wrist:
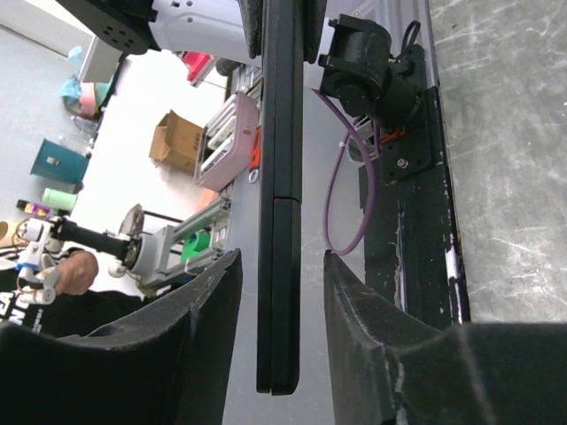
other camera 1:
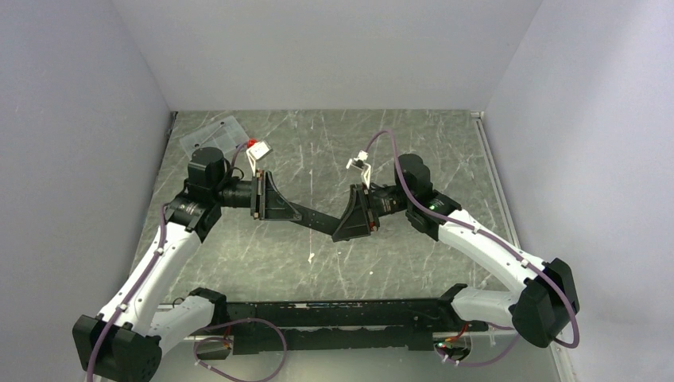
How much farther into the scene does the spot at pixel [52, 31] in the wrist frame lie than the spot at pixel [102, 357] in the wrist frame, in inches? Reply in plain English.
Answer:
by 115.6 inches
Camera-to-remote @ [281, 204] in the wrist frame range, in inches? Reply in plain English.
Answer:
Somewhere near 4.3 inches.
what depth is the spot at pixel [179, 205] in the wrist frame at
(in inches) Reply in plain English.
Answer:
Roughly 117.8 inches from the viewpoint.
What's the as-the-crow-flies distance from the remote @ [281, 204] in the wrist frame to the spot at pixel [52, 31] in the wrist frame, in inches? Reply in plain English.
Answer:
143.7 inches or so.
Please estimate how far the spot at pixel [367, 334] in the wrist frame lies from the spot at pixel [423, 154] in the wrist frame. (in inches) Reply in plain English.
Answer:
That's roughly 16.4 inches.
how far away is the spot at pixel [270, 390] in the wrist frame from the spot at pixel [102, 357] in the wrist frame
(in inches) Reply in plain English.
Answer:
That's roughly 2.8 inches.
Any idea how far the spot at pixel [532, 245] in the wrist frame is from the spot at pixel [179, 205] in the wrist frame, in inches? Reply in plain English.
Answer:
Roughly 112.4 inches.
